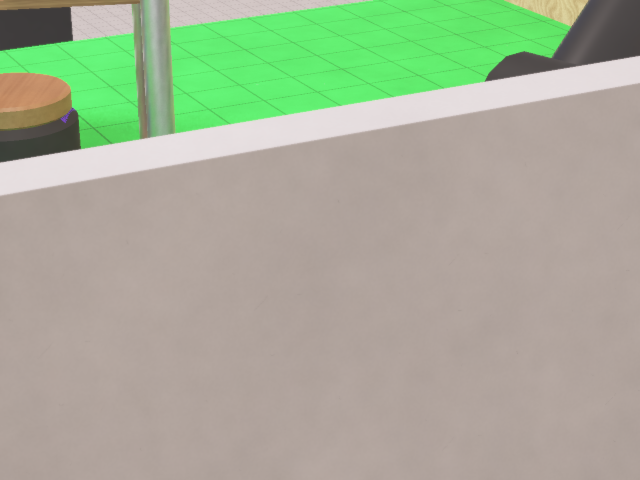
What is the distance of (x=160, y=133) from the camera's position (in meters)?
0.89

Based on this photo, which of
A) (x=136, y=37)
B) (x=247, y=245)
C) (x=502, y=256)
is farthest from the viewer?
(x=136, y=37)

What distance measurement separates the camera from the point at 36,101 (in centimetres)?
96.9

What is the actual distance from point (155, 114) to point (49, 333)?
0.56 metres

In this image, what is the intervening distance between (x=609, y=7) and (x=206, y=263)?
1.466 feet

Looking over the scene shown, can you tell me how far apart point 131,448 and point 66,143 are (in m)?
0.64

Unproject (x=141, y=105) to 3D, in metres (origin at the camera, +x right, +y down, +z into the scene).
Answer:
(-0.134, -0.101, 1.148)

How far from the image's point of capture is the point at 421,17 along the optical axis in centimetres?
157.3

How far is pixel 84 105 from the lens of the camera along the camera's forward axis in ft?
4.31

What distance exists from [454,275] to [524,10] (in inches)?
48.95

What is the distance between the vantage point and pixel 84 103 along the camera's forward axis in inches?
51.91

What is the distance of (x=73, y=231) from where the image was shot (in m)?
0.34

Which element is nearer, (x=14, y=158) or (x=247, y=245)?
(x=247, y=245)

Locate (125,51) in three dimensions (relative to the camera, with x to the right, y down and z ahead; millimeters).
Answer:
(-187, -181, 1468)

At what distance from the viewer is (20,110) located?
0.96 metres

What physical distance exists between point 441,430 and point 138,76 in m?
0.77

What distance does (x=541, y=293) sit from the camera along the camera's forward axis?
40.5 centimetres

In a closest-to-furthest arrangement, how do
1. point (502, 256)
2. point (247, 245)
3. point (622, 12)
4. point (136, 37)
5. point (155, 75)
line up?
1. point (247, 245)
2. point (502, 256)
3. point (622, 12)
4. point (155, 75)
5. point (136, 37)

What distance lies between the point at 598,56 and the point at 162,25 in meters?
0.26

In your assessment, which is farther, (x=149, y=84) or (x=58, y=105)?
(x=58, y=105)

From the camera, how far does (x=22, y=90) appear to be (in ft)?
3.25

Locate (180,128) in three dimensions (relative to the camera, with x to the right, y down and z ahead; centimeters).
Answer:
(-11.4, -9.1, 125.4)
